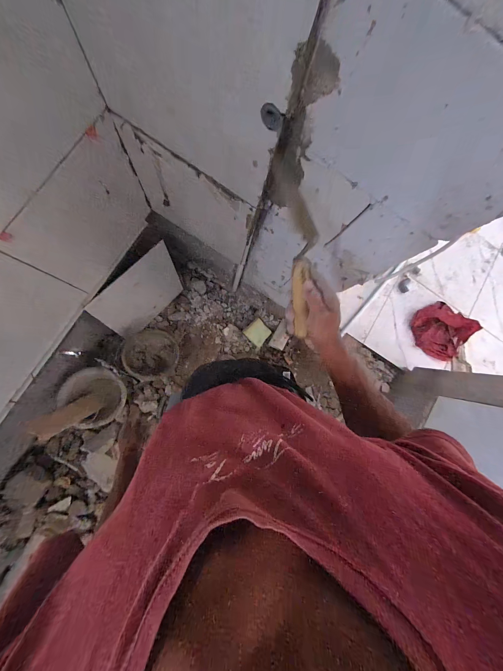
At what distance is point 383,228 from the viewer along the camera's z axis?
0.465 metres

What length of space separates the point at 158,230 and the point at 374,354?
1278 mm

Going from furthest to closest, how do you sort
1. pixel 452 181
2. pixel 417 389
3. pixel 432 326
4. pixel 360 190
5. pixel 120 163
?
pixel 432 326 → pixel 417 389 → pixel 120 163 → pixel 360 190 → pixel 452 181

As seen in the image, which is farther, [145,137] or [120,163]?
[120,163]

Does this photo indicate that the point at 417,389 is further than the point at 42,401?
Yes

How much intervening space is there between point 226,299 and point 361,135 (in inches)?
45.12

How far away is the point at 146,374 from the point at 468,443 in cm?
140.4

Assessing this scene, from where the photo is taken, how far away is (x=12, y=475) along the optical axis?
1175 millimetres

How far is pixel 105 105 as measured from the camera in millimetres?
534

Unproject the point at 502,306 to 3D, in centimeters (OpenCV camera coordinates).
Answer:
(159.8, -18.3, 154.8)

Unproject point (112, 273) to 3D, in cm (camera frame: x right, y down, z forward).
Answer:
(-53.4, -23.8, 93.1)

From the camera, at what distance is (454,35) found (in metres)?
0.228

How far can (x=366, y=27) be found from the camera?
249 millimetres

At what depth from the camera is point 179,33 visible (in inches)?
19.61

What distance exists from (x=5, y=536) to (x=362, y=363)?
198.6cm

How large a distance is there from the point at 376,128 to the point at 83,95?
0.577 metres

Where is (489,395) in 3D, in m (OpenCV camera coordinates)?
(0.901, 0.227, 0.919)

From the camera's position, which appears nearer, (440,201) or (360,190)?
(440,201)

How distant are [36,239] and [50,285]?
0.178m

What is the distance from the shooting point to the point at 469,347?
5.031ft

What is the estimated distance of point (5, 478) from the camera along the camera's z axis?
1.169 m

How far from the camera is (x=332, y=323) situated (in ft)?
1.257

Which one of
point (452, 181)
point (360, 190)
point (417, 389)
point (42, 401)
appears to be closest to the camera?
point (452, 181)
